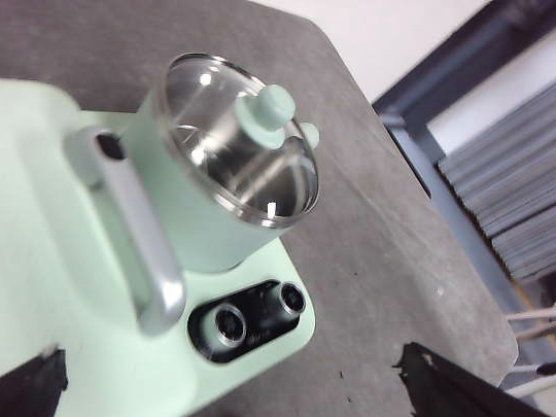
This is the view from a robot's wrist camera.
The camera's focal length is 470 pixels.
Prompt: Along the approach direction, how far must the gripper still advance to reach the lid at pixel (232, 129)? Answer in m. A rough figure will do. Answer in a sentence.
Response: Projected onto the approach axis, the distance from the fingertips to the lid at pixel (232, 129) comes to 0.27 m.

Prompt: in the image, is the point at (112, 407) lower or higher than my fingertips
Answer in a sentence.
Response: In the image, the point at (112, 407) appears lower than the fingertips.

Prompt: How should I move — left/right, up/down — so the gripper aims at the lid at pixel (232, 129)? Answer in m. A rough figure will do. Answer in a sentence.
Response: Relative to where the gripper currently aims, the lid at pixel (232, 129) lies 0.00 m to the left and 0.03 m up.

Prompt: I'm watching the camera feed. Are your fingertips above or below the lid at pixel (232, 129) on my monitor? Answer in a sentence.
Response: The fingertips appear below the lid at pixel (232, 129) in the image.

